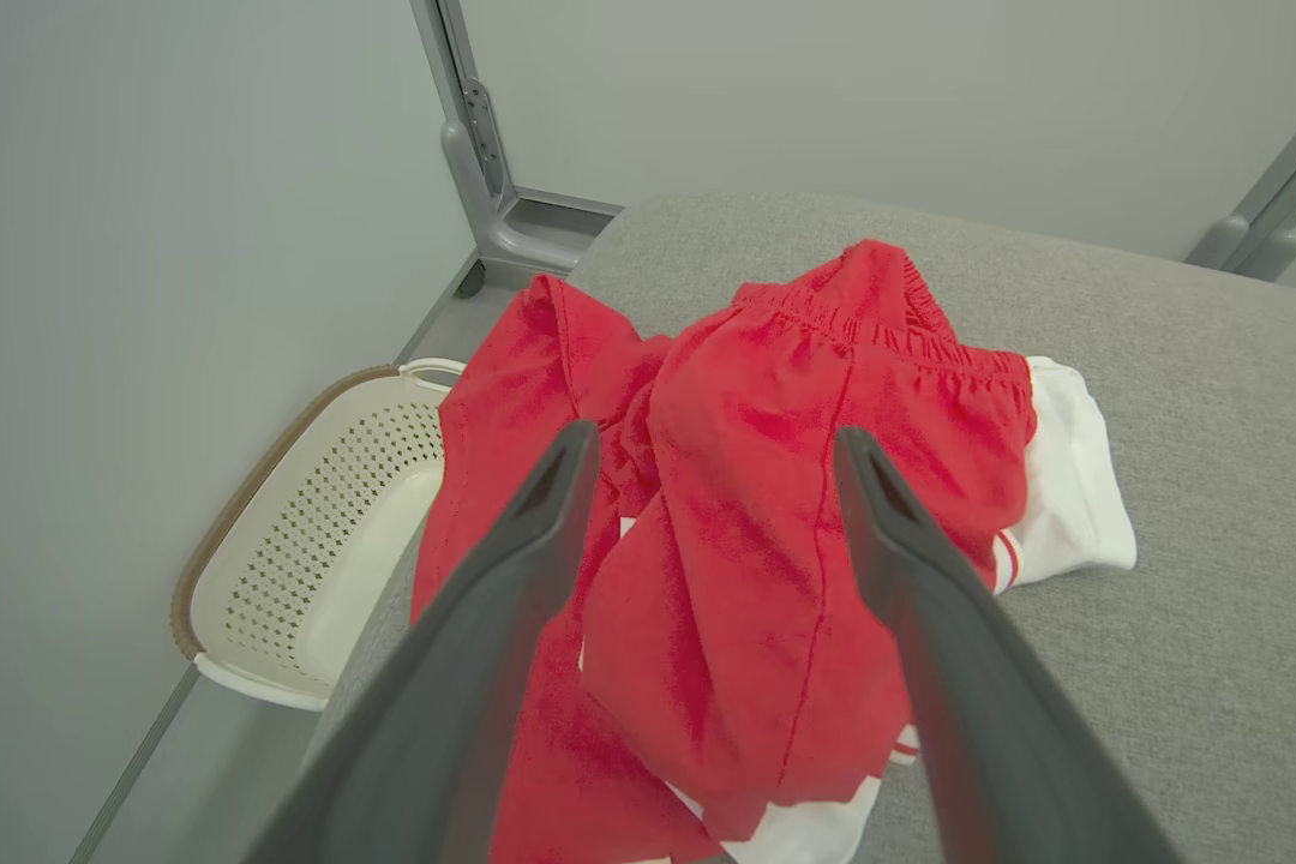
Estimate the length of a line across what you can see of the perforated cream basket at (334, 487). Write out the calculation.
Real span ≈ 31.1 cm
Edges: (228, 687), (399, 366)
Span in pixels = √((399 − 228)² + (687 − 366)²) = 364 px
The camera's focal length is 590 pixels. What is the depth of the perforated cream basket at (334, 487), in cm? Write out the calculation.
Distance from the camera = focal length × real span ÷ span in pixels = 590 × 31.1 ÷ 364 = 50.4 cm
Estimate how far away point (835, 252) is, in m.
0.387
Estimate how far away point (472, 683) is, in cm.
6.2
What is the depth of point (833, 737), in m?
0.137
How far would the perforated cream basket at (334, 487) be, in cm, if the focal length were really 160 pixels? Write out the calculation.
Distance from the camera = focal length × real span ÷ span in pixels = 160 × 31.1 ÷ 364 = 13.7 cm
